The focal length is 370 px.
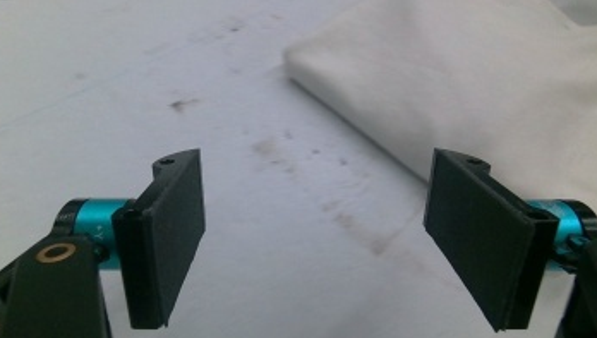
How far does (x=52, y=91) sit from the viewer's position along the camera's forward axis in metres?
0.185

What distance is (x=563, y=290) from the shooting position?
0.148m

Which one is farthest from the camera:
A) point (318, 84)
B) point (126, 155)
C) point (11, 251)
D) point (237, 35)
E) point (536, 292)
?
point (237, 35)

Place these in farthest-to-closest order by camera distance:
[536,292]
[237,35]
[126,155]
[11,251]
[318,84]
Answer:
[237,35] > [318,84] > [126,155] > [11,251] > [536,292]

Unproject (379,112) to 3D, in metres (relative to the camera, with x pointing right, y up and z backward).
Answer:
(0.038, 0.027, -0.178)

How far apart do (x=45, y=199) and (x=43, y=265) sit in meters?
0.106

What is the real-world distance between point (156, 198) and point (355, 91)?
131 mm

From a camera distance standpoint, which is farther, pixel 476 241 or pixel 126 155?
pixel 126 155

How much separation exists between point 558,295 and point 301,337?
0.102m

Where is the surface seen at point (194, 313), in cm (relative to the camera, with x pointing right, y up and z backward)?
(-3.6, -5.0, -12.8)

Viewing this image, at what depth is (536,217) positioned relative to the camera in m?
0.076

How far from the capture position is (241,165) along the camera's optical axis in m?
0.170

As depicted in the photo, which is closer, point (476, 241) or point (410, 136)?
point (476, 241)

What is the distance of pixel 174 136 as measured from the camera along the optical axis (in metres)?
0.177

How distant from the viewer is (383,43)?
0.196m

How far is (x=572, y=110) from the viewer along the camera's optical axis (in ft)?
0.582

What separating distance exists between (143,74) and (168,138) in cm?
5.1

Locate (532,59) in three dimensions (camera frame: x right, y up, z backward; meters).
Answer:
(0.116, 0.055, -0.189)

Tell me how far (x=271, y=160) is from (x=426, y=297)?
0.087 m

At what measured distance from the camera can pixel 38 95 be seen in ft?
0.600

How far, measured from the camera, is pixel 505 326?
78mm

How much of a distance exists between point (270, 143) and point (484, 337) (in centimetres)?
11.8

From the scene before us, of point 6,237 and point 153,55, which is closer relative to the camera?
point 6,237
